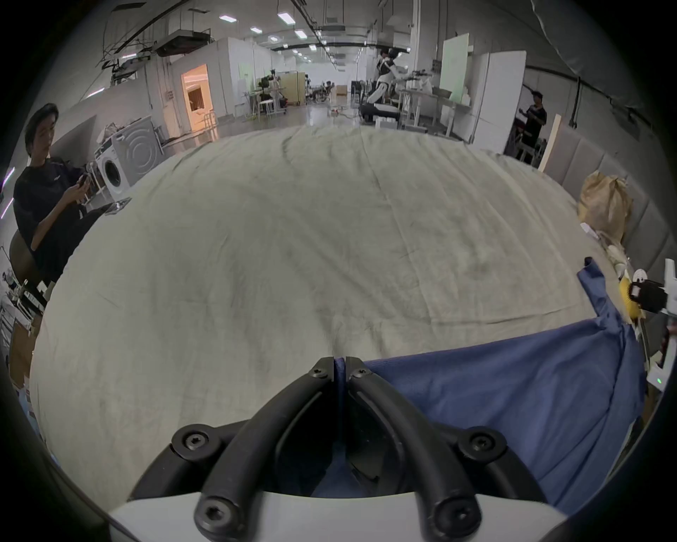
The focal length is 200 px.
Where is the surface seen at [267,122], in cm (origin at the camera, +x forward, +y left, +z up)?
(335.9, 153.2, 319.9)

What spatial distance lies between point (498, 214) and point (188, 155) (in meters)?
0.950

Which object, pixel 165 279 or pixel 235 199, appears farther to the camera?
pixel 235 199

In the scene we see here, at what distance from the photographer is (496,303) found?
0.165 m

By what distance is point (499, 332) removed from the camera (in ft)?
0.477

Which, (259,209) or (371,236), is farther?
(259,209)

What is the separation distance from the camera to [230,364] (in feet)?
0.427

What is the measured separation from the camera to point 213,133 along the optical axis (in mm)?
3388

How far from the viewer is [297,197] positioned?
0.895 ft

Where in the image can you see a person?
(43,198)

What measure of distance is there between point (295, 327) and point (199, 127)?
719.7 centimetres

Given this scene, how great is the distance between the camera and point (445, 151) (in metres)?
0.479

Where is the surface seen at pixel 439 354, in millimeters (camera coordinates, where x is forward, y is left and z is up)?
(123, -71, -58)

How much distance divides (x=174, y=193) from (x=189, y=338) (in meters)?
0.369

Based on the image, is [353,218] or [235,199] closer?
[353,218]

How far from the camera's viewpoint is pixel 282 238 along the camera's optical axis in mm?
217

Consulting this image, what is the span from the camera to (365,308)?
16.4cm

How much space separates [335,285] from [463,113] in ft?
13.877
